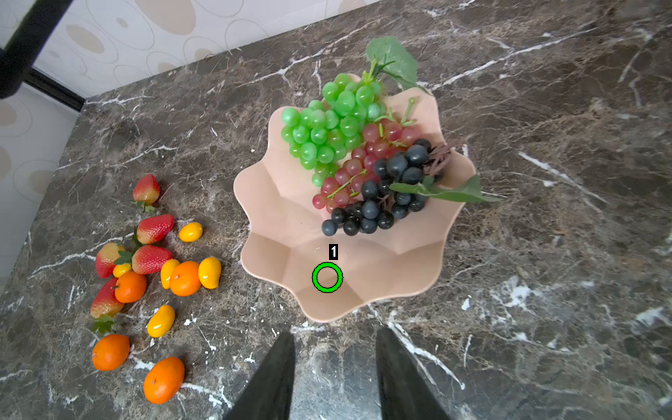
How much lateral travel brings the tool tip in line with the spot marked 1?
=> 0.6 centimetres left
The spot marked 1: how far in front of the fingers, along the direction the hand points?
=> around 13.3 centimetres
